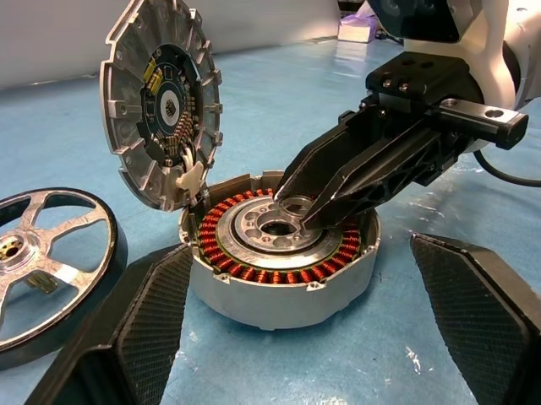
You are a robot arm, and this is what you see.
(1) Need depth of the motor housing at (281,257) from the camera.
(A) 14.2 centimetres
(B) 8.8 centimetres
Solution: (A) 14.2 centimetres
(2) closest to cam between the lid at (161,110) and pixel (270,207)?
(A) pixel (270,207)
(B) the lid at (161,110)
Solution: (B) the lid at (161,110)
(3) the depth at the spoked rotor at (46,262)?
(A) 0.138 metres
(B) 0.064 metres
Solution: (A) 0.138 metres
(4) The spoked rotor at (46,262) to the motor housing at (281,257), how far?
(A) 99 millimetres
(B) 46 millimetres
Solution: (A) 99 millimetres
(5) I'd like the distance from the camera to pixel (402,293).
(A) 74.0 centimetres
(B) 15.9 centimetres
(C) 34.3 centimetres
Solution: (B) 15.9 centimetres
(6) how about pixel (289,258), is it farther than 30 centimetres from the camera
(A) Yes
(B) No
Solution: (B) No
